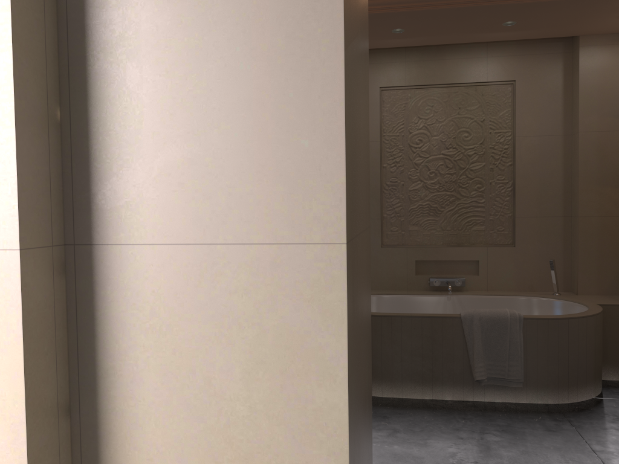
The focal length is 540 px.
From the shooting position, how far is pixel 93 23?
34.8 inches

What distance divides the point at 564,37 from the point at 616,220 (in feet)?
4.83

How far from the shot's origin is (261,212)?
2.80ft

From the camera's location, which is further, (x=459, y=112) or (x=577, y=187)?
(x=459, y=112)

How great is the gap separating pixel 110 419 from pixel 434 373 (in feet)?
9.18

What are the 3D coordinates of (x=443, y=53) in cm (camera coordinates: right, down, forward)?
(108, -144, 433)

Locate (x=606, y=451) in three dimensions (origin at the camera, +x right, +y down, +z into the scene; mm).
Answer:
(1473, 1086, 2658)

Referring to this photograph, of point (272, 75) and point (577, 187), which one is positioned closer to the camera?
point (272, 75)

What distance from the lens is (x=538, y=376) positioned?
3305 millimetres

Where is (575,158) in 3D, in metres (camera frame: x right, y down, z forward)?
(2.05, -0.57, 4.14)

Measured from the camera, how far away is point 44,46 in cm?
86

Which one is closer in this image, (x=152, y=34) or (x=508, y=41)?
(x=152, y=34)

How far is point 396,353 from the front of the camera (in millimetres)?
3436

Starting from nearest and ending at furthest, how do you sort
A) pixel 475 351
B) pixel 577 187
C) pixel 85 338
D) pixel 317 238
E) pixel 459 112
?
pixel 317 238 < pixel 85 338 < pixel 475 351 < pixel 577 187 < pixel 459 112

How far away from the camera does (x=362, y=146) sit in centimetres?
128

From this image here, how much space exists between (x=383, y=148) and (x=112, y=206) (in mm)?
3750

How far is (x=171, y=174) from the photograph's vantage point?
0.87m

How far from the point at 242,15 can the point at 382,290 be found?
3.80 metres

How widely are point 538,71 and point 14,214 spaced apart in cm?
427

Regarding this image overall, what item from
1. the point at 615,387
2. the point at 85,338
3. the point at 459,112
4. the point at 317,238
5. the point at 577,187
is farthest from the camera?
the point at 459,112

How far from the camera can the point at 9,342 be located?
2.65ft

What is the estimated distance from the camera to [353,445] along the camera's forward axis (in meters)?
0.93

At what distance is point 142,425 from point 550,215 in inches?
159
